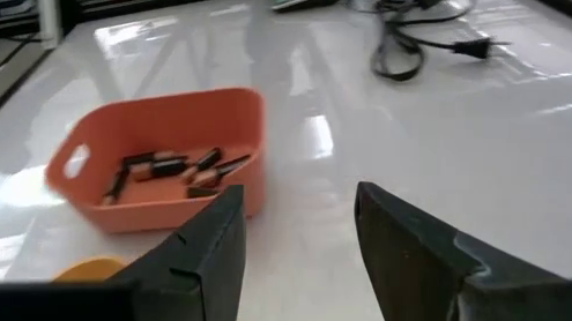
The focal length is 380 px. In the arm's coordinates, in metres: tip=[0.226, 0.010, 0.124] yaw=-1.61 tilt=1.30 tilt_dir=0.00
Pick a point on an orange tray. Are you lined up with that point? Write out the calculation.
Orange tray: pixel (98, 149)
Where the gripper would land if it went straight down: below the picture
Gap right in the picture: about -0.166 m
Gap up in the picture: about 0.171 m
Picture right, in the arm's axes = (cos(yaw), sin(yaw)) = (cos(-1.61), sin(-1.61)) = (-0.039, -0.999)
Picture up, in the arm's axes = (-sin(yaw), cos(yaw)) = (0.999, -0.039)
Move = gap right * picture right + gap up * picture up = -0.166 * (-0.039, -0.999) + 0.171 * (0.999, -0.039) = (0.177, 0.159) m
Target = tip + move = (0.226, 0.010) + (0.177, 0.159) = (0.403, 0.169) m
Distance to move = sqrt(0.177^2 + 0.159^2) = 0.238 m
Lined up (within 0.02 m)? 0.238 >= 0.02, so no
